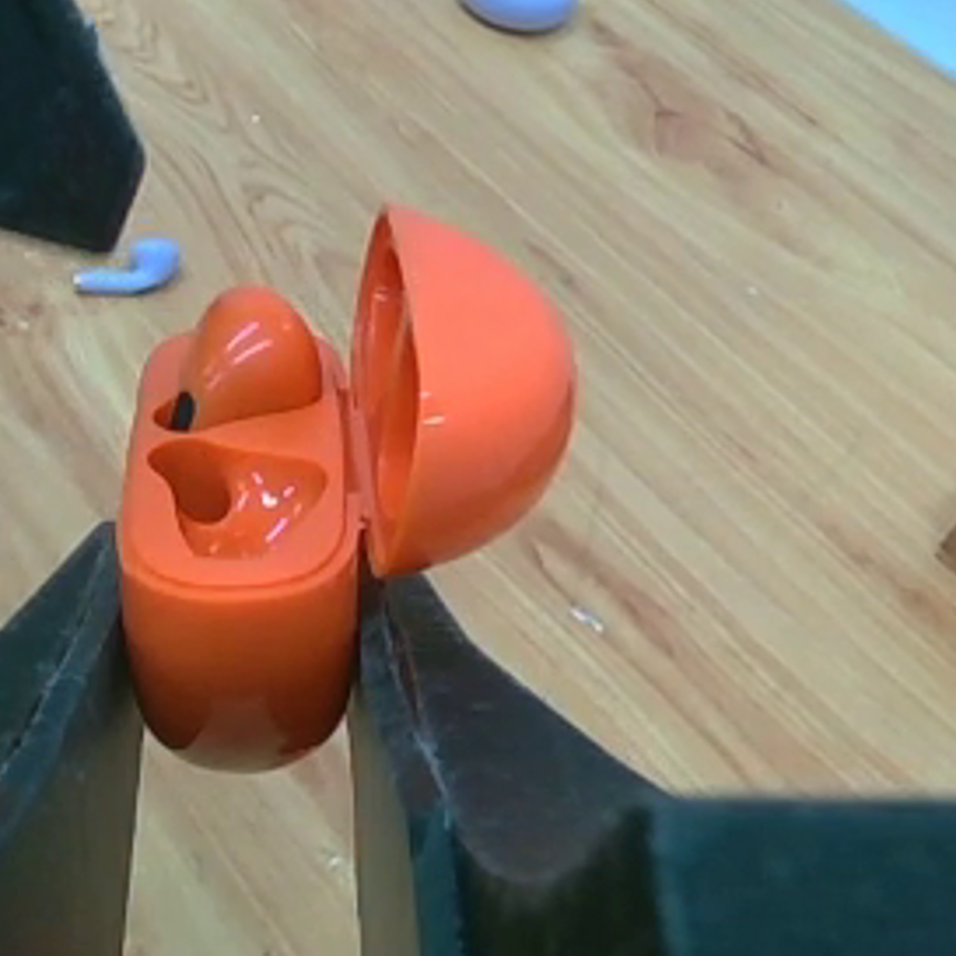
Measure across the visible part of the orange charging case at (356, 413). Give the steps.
True span ≈ 4.9 cm
Endpoints: (132, 668), (496, 255)
Span in pixels = √((496 - 132)² + (668 - 255)²) = 551 px
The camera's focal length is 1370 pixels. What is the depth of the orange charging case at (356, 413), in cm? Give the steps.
Depth = focal length × true span / span in pixels = 1370 × 4.9 / 551 = 12.2 cm
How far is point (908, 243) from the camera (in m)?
0.500
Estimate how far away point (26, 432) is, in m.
0.368
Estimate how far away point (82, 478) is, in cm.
36.0
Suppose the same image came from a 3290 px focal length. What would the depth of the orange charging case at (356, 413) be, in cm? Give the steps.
Depth = focal length × true span / span in pixels = 3290 × 4.9 / 551 = 29.3 cm
